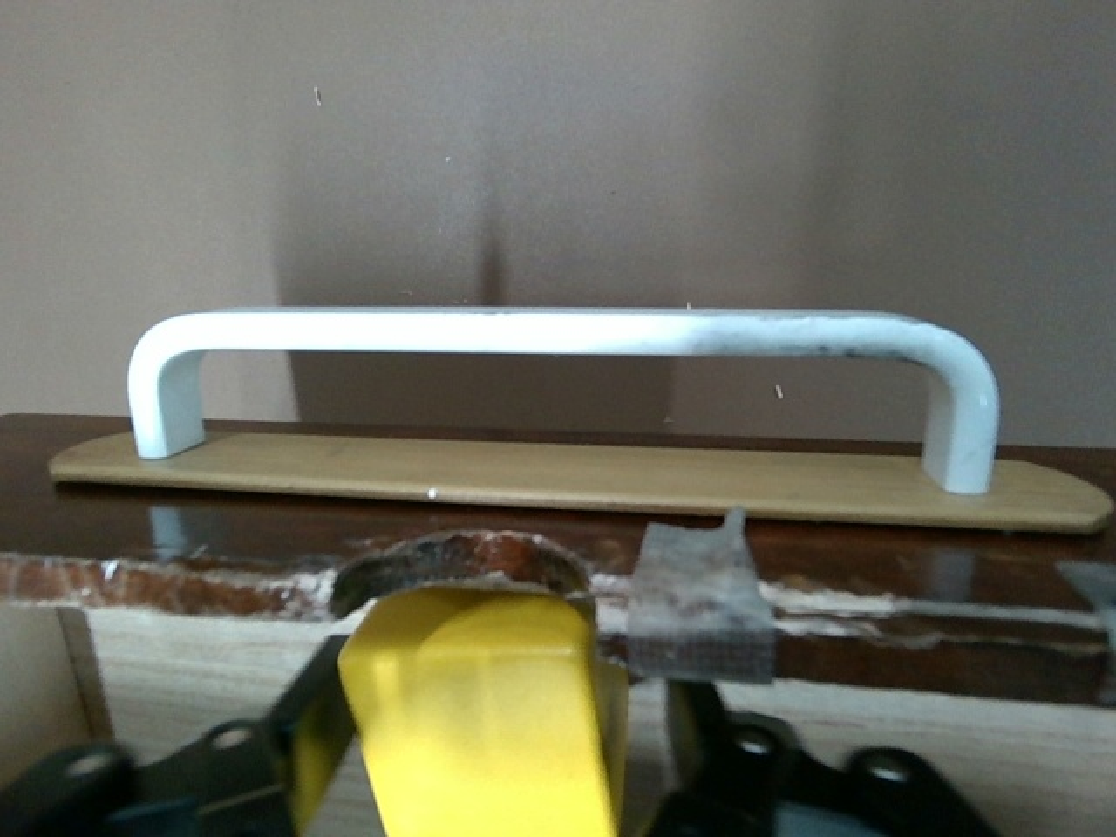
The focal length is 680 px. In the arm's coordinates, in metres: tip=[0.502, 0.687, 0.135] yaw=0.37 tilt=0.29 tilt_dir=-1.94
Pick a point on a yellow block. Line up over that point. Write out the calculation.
Yellow block: pixel (480, 715)
Where the gripper would land: (517, 666)
Gap right in the image: about 0.002 m
Gap up in the image: about 0.017 m, after correcting for the viewing angle (in raw pixels, the point is below the landing spot)
Image right, in the arm's axes = (cos(yaw), sin(yaw)) = (cos(0.37), sin(0.37)) = (0.932, 0.362)
Image up, in the arm's axes = (-sin(yaw), cos(yaw)) = (-0.362, 0.932)
Move = gap right * image right + gap up * image up = 0.002 * (0.932, 0.362) + 0.017 * (-0.362, 0.932) = (-0.004, 0.017) m
Target = tip + move = (0.502, 0.687) + (-0.004, 0.017) = (0.498, 0.704) m
Length of the move = sqrt((-0.004)^2 + 0.017^2) = 0.017 m
Lined up before moving (within 0.02 m)? 0.017 < 0.02, so yes
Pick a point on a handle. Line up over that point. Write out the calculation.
Handle: pixel (558, 333)
Where the gripper would land: (517, 666)
Gap right in the image: about 0.015 m
Gap up in the image: about 0.085 m
Image right, in the arm's axes = (cos(yaw), sin(yaw)) = (cos(0.37), sin(0.37)) = (0.932, 0.362)
Image up, in the arm's axes = (-sin(yaw), cos(yaw)) = (-0.362, 0.932)
Move = gap right * image right + gap up * image up = 0.015 * (0.932, 0.362) + 0.085 * (-0.362, 0.932) = (-0.017, 0.085) m
Target = tip + move = (0.502, 0.687) + (-0.017, 0.085) = (0.485, 0.772) m
Length of the move = sqrt((-0.017)^2 + 0.085^2) = 0.087 m
Lined up before moving (within 0.02 m)? 0.087 >= 0.02, so no
